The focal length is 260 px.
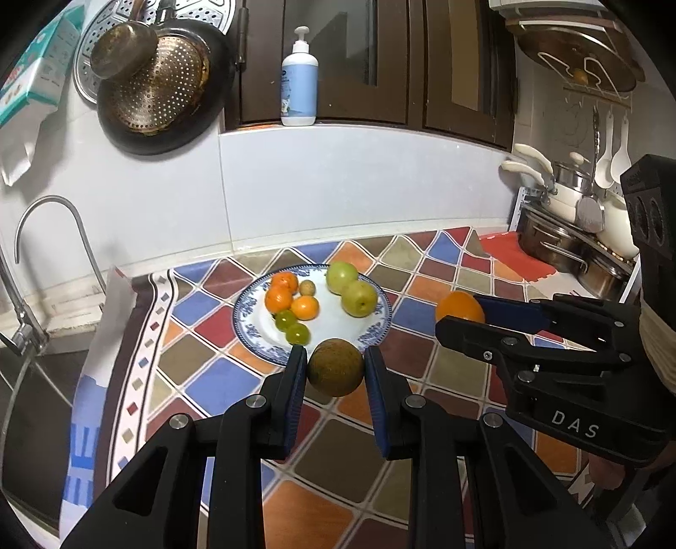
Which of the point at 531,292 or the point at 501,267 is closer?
the point at 531,292

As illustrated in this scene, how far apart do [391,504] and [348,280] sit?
0.289m

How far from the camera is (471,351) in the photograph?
118 mm

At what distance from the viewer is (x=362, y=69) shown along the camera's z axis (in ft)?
1.242

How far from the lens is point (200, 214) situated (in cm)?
37.6

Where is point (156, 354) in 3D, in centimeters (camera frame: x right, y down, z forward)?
(-23.9, 9.1, 28.0)

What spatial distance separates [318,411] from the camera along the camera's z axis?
23.6 cm

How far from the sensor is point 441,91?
0.430 meters

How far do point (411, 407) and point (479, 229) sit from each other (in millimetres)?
647

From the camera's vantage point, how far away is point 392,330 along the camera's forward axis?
337mm

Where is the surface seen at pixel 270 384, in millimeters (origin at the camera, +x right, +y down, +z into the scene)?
(-25, 38, 94)

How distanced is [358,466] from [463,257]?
1.563 ft

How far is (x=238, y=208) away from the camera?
39.5 centimetres

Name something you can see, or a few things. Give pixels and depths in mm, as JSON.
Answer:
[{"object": "pump bottle", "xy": [299, 82], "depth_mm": 313}, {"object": "blue-and-white plate", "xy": [254, 334], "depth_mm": 312}, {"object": "brownish-green round fruit", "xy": [335, 368], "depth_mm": 109}, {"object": "patterned mat", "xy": [220, 380], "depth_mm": 260}, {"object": "small tan fruit", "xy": [307, 288], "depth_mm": 379}]

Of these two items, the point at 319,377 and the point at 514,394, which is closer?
the point at 514,394

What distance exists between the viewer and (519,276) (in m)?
0.443

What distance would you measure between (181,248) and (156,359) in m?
0.205

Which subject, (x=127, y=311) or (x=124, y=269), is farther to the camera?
(x=124, y=269)
